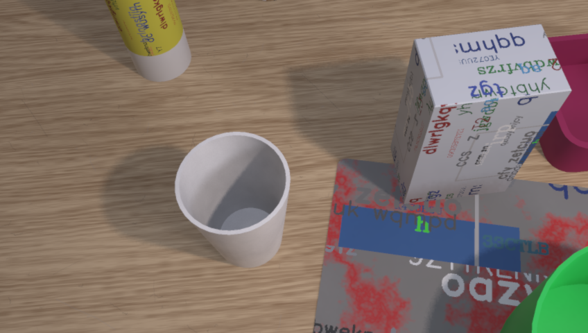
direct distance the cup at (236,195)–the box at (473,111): 21 centimetres
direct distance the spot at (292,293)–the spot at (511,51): 25 centimetres
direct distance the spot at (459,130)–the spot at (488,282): 14 centimetres
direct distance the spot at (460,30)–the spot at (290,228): 29 centimetres
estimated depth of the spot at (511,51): 37 centimetres
